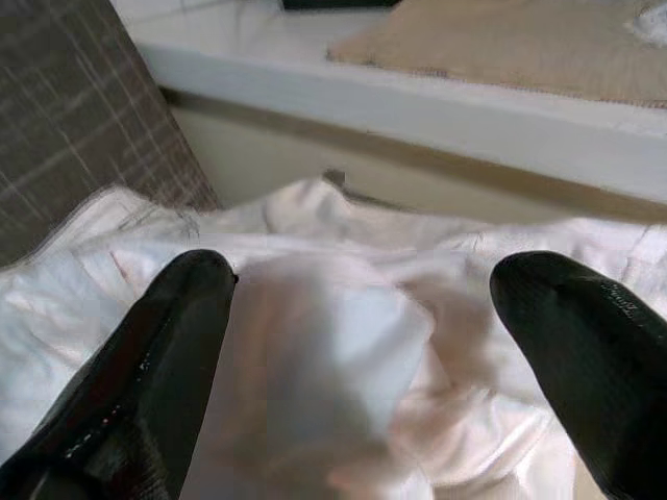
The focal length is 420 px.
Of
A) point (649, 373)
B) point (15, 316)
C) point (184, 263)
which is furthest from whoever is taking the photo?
point (15, 316)

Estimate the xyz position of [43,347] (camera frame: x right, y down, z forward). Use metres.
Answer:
(-0.124, 0.044, 0.180)

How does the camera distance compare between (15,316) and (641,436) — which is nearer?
(641,436)

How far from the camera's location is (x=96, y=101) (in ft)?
1.032

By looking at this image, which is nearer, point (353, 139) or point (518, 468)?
point (518, 468)

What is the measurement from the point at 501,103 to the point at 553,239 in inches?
3.12

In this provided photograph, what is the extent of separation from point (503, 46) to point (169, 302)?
315 mm

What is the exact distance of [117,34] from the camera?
0.319 metres

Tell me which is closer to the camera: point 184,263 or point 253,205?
point 184,263

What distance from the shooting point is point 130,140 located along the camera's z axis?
0.336 m

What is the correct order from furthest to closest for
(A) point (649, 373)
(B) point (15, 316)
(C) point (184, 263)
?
(B) point (15, 316), (C) point (184, 263), (A) point (649, 373)

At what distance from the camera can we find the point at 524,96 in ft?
0.788

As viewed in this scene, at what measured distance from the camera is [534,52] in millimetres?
290

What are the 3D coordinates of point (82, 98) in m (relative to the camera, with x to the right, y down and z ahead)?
(-0.183, -0.107, 0.307)

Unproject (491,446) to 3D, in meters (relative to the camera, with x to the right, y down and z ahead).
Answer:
(0.041, 0.053, 0.110)

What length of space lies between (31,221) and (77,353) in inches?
6.54

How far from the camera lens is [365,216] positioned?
0.289 metres

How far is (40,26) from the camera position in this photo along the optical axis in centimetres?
28.4

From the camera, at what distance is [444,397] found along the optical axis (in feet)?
0.369

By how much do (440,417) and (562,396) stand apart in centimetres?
3.8

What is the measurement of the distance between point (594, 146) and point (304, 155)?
19.0 cm

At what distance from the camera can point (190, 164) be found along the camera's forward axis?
1.246 feet

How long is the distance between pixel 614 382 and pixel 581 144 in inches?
7.31
